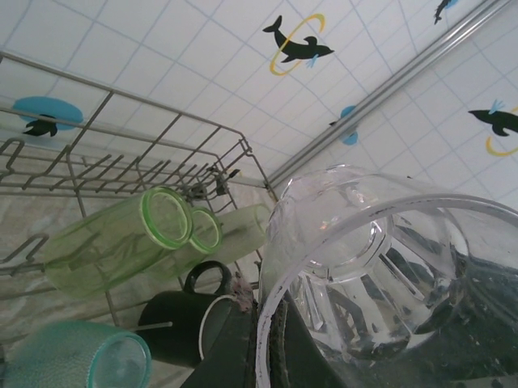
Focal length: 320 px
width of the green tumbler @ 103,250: 6.7cm.
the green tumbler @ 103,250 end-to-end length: 15.9cm.
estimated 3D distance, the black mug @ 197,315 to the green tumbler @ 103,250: 11.4cm.
